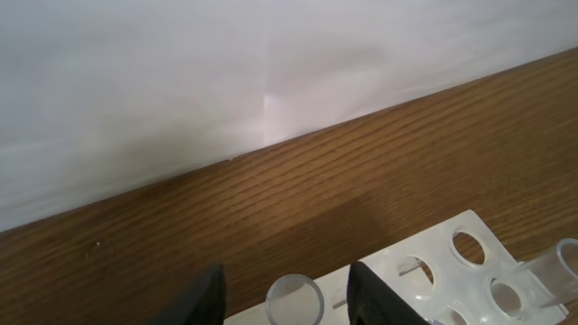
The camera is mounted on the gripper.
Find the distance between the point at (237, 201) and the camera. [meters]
0.256
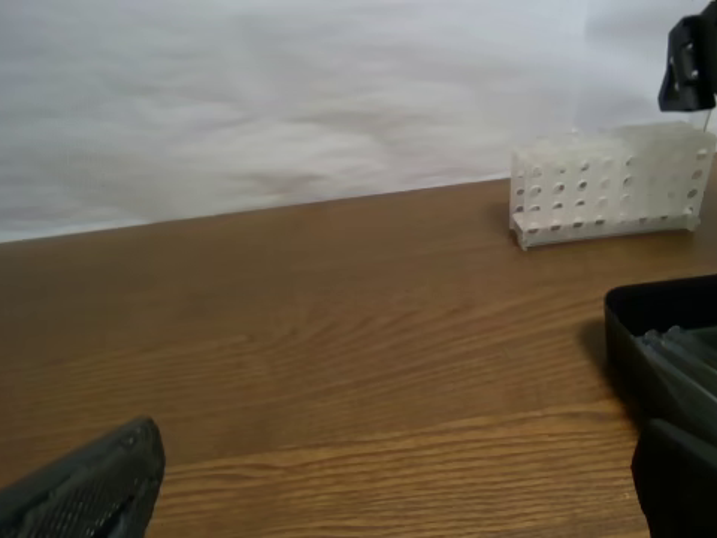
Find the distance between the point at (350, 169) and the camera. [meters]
0.619
